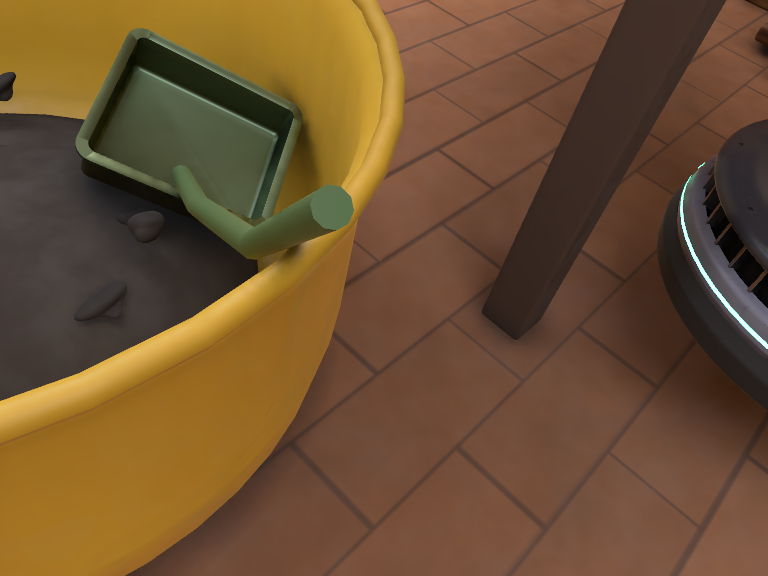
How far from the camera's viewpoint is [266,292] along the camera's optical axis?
33.5 cm

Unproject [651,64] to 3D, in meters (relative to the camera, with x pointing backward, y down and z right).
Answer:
(-0.533, -0.185, 0.221)

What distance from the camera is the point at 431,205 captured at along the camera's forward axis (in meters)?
0.951

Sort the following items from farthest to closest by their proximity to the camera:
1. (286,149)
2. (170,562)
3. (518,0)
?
(518,0)
(286,149)
(170,562)

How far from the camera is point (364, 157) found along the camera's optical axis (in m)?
0.433

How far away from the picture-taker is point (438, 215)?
93.9 cm

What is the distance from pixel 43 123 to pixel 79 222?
0.682 ft

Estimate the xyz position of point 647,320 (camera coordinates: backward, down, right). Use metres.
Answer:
(-0.874, 0.044, 0.357)

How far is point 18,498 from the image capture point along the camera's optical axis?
335mm

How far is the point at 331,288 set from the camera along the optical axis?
50.0 centimetres

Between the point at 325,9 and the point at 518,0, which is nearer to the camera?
the point at 325,9

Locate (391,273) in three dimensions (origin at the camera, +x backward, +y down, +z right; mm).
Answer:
(-846, -19, 10)

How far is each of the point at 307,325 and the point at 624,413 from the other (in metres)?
0.465

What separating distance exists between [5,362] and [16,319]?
0.038 m

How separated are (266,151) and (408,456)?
381 mm

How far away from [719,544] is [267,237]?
60.5 centimetres

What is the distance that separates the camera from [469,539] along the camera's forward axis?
0.631 metres

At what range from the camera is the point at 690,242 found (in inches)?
26.41

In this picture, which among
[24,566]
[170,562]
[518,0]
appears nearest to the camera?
[24,566]

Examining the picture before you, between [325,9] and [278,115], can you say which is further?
[278,115]

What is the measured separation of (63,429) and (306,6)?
48.9 centimetres

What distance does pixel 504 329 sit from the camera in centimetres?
80.9
